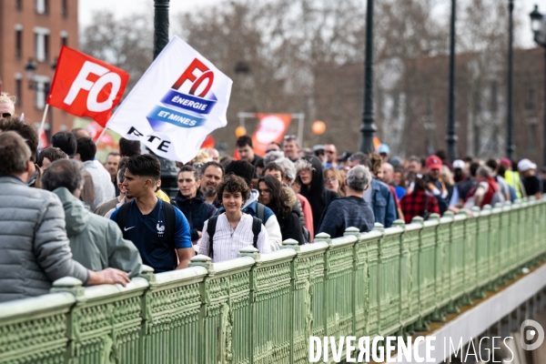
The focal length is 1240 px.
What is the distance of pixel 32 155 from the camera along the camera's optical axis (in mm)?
6695

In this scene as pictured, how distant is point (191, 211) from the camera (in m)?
10.6

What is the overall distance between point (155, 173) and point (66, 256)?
7.70 ft

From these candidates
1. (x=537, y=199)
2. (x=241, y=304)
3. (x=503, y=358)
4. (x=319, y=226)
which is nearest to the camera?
(x=241, y=304)

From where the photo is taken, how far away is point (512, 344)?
64.7 feet

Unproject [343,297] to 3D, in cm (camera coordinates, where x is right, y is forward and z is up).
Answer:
(60, 1047, -98)

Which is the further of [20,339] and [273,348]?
[273,348]

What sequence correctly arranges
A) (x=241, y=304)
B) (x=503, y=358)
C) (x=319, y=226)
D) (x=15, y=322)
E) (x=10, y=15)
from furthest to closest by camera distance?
1. (x=10, y=15)
2. (x=503, y=358)
3. (x=319, y=226)
4. (x=241, y=304)
5. (x=15, y=322)

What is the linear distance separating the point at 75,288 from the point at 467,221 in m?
12.4

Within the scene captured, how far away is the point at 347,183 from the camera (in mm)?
11883

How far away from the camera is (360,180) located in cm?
1170

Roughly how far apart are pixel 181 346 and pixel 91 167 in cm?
366

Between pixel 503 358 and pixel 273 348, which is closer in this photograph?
pixel 273 348

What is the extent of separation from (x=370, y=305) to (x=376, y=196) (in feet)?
9.07

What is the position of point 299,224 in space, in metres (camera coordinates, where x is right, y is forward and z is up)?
(0.23, 10.48, -0.36)

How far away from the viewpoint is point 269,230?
31.3ft

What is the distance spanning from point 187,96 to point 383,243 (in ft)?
7.83

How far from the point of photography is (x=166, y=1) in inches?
462

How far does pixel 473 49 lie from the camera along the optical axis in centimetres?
7931

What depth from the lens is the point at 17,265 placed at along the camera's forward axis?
5699mm

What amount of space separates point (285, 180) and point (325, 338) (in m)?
2.15

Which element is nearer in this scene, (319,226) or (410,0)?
(319,226)

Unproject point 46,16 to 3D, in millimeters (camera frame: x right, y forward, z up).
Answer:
(-14176, 77438, 10354)
